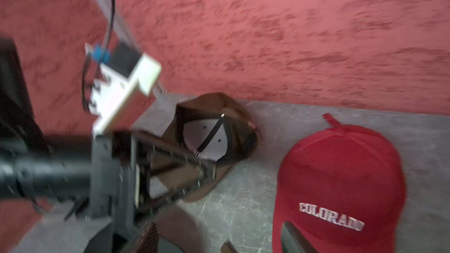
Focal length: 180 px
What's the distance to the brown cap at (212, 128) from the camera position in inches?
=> about 20.7 inches
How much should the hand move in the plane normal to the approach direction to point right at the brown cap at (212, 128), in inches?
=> left: 0.9 inches and down: 5.7 inches
